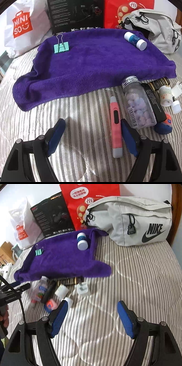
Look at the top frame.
(1) Which object has the greater depth, the spot at x=119, y=78 or the pink cutter at x=115, y=126?
Solution: the spot at x=119, y=78
(2) What's the range from the camera to the spot at x=150, y=150?
Solution: 4.6 cm
(3) Compare the depth of the teal binder clip at x=61, y=47 and the small white bottle at x=165, y=95. Which is farther?
Solution: the teal binder clip
(4) Tell me the distance from the viewpoint to the black tube at x=155, y=103.
Solution: 10.7 cm
